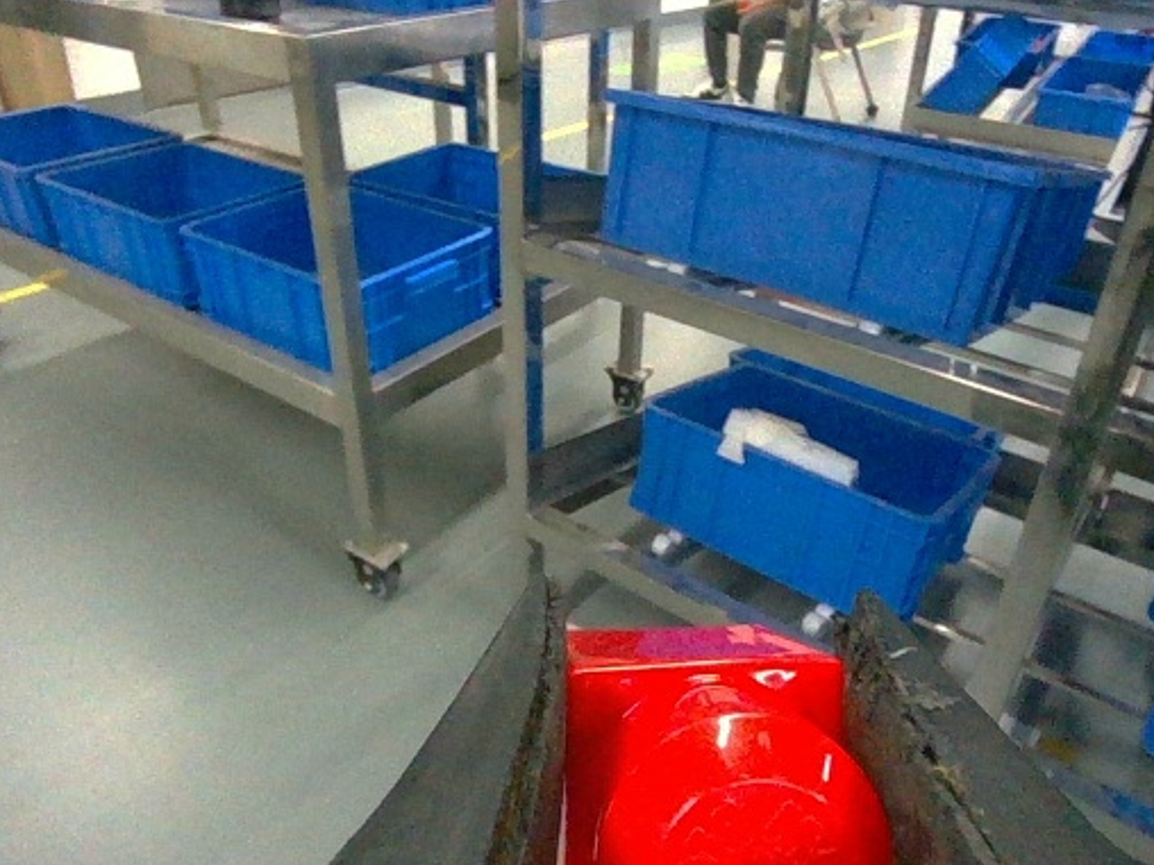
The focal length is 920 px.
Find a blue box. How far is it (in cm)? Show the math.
Pixel: (816, 534)
Opposite edges: (645, 433), (952, 540)
Size in the image = sqrt((952 - 645)^2 + (540 - 433)^2) = 325 px
Real size: about 42.0 cm
Depth = focal length * real size / size in the image = 920 * 42.0 / 325 = 118.9 cm
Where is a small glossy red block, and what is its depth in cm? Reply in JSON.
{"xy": [725, 822], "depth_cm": 7.3}
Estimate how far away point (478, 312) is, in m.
1.560
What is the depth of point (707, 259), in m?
1.016
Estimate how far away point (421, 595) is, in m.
1.545
